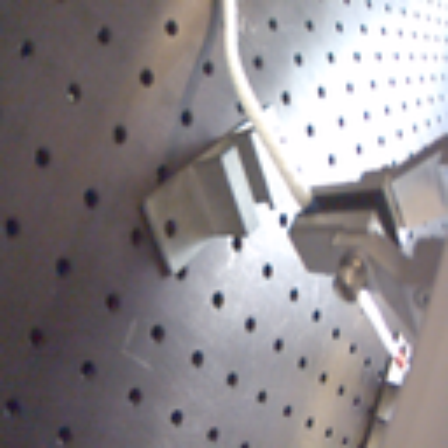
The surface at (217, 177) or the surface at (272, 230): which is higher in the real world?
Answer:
surface at (217, 177)
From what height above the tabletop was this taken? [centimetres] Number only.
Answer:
14.8
